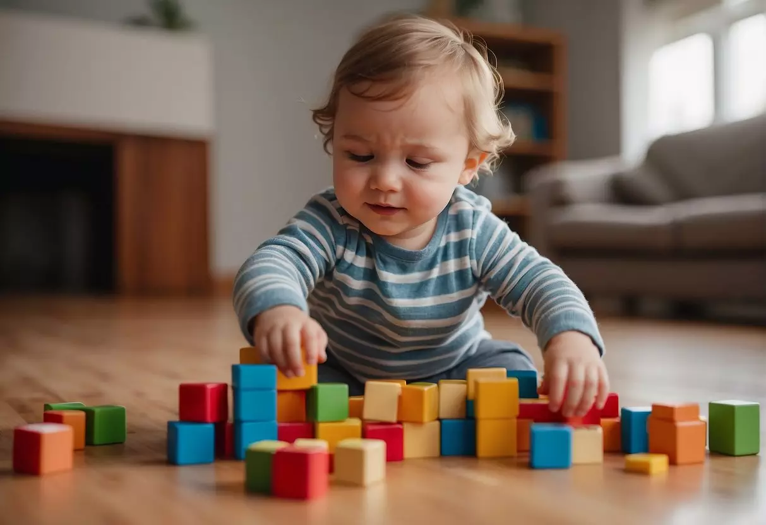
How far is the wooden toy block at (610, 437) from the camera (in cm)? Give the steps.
Endpoints: (610, 418), (612, 452)
Real span ~ 3.8 cm
Span in pixels = sqrt((612 - 610)**2 + (452 - 418)**2) = 34 px
Focal length ~ 790 px
Depth = focal length * real span / span in pixels = 790 * 3.8 / 34 = 88.3 cm
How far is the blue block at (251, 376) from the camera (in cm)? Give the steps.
Endpoints: (231, 376), (276, 376)
Real span ~ 4.3 cm
Span in pixels = 276 - 231 = 45 px
Depth = focal length * real span / span in pixels = 790 * 4.3 / 45 = 75.5 cm
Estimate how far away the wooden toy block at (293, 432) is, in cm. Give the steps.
Endpoints: (277, 433), (314, 432)
Real span ~ 3.7 cm
Span in pixels = sqrt((314 - 277)**2 + (433 - 432)**2) = 37 px
Depth = focal length * real span / span in pixels = 790 * 3.7 / 37 = 79.0 cm
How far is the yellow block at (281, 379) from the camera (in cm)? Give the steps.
Endpoints: (239, 360), (317, 382)
Real span ~ 8.1 cm
Span in pixels = sqrt((317 - 239)**2 + (382 - 360)**2) = 81 px
Depth = focal length * real span / span in pixels = 790 * 8.1 / 81 = 79.0 cm
